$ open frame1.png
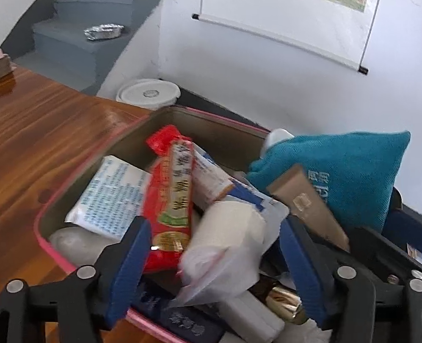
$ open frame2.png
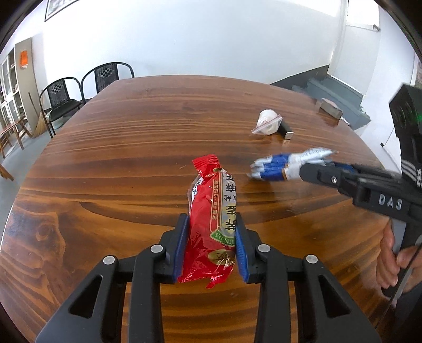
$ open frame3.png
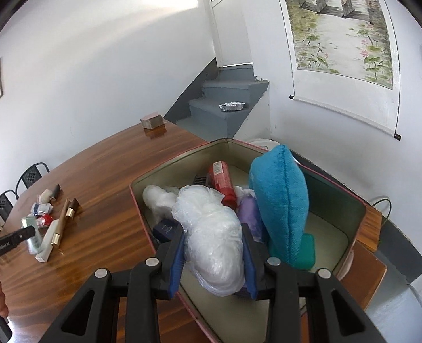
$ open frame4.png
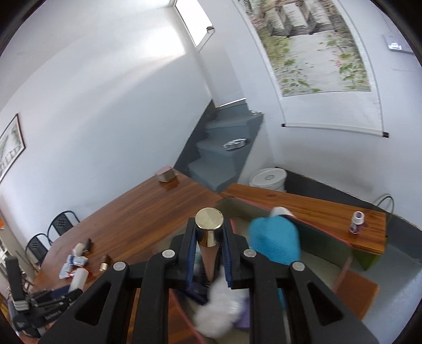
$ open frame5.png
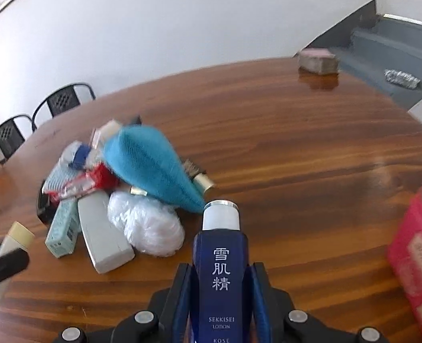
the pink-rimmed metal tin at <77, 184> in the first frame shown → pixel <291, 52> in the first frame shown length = 99.4 centimetres
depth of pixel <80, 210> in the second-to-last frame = 164.3 centimetres
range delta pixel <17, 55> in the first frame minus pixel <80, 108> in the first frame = 99.4 centimetres
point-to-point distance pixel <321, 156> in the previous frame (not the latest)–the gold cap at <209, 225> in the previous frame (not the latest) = 113.4 centimetres
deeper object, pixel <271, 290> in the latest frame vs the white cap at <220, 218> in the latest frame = the white cap at <220, 218> in the latest frame
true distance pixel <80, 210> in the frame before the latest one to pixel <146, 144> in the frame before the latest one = 127.4 centimetres
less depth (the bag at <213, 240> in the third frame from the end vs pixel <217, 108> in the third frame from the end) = the bag at <213, 240> in the third frame from the end
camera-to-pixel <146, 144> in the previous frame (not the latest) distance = 184.2 centimetres
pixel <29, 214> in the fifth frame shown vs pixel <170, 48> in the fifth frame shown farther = pixel <170, 48> in the fifth frame shown
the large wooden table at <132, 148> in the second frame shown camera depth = 21.8 centimetres
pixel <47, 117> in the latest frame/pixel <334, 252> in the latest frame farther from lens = pixel <47, 117> in the latest frame
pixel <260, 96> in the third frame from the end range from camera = 128.2 centimetres
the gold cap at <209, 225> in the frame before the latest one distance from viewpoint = 10.5 centimetres
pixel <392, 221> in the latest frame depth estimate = 16.4 centimetres
